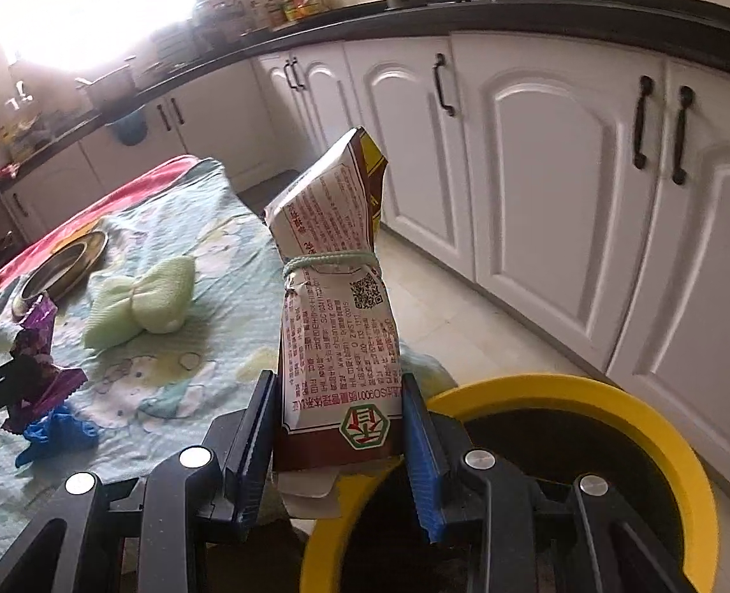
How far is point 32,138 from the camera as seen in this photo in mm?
1319

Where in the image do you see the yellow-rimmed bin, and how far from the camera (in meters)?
[649,416], 0.215 meters

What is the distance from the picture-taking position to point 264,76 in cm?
143.6

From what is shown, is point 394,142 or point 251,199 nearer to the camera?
point 394,142

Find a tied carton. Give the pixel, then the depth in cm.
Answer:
[335,315], 11.9 cm

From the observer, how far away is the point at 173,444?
0.227m

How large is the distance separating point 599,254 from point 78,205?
1843 mm

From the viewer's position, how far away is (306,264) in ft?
0.412

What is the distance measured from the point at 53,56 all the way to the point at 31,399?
88.09 inches

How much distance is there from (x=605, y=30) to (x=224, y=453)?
0.549 meters

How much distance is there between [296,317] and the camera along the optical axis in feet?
0.385

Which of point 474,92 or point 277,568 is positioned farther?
point 474,92

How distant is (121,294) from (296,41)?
1048mm

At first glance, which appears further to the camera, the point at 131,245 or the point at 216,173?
the point at 216,173

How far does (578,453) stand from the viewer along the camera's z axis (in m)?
0.260

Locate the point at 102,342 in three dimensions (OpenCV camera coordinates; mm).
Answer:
(-249, 45, 310)

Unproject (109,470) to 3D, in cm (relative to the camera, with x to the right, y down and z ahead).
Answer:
(-18.0, 12.6, 21.5)

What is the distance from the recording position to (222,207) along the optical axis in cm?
48.2

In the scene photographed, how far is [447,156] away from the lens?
2.592 feet
